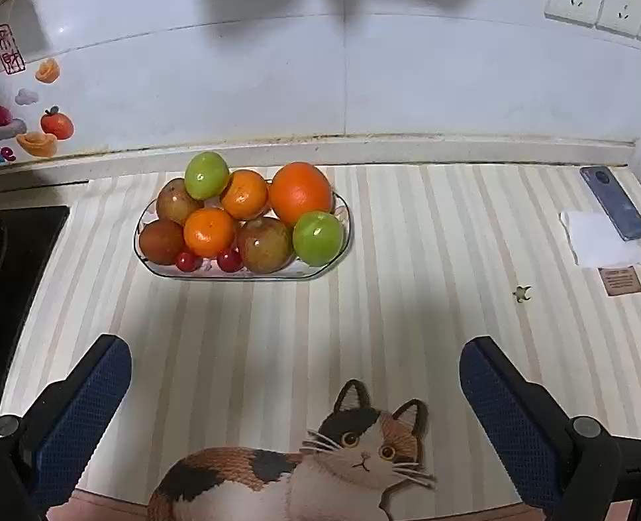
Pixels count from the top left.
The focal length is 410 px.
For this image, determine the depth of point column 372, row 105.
0.531 metres
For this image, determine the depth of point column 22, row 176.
0.578 metres
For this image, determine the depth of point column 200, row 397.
0.402 metres
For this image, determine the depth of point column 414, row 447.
0.369 metres
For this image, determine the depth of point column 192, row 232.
0.464 metres
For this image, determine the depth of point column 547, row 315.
0.445 metres
